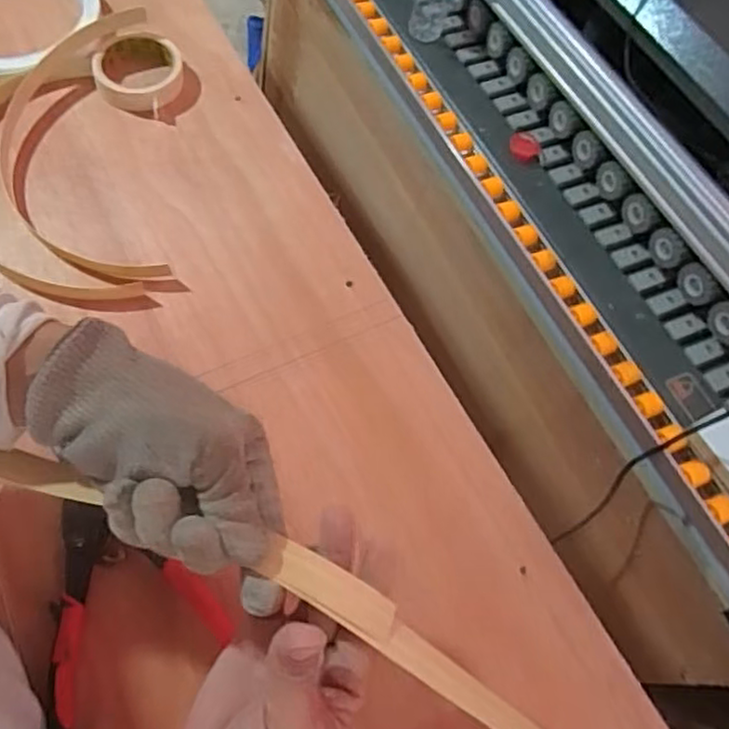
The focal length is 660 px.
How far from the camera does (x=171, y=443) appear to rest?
0.31m

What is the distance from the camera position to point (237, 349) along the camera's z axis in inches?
22.32

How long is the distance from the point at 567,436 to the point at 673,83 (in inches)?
20.32

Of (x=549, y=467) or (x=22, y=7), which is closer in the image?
(x=22, y=7)

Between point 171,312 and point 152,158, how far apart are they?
181 mm

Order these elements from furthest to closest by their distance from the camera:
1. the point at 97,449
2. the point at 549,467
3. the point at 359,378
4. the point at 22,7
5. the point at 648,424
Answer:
1. the point at 549,467
2. the point at 648,424
3. the point at 22,7
4. the point at 359,378
5. the point at 97,449

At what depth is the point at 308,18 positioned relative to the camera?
133.8cm

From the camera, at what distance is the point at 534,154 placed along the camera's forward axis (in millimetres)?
993

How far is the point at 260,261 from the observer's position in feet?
2.00

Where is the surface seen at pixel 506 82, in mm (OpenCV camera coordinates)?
(214, -449, 1052)

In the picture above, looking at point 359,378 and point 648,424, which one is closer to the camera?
point 359,378

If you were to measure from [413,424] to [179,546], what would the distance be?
0.28m

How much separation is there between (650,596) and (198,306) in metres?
0.83

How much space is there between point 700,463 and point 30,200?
0.80 m

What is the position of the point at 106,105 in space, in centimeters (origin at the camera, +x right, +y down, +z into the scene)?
(-27.8, -27.8, 65.6)

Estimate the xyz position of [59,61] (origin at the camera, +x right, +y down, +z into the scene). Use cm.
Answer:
(-32.7, -32.5, 64.6)

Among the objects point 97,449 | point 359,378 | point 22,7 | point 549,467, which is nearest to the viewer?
point 97,449

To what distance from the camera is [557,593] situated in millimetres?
540

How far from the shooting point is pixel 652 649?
107.0 centimetres

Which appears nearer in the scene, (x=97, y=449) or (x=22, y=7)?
(x=97, y=449)

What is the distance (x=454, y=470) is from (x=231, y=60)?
50.9 cm

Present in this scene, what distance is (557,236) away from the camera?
96.9 centimetres

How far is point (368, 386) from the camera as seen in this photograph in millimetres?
569
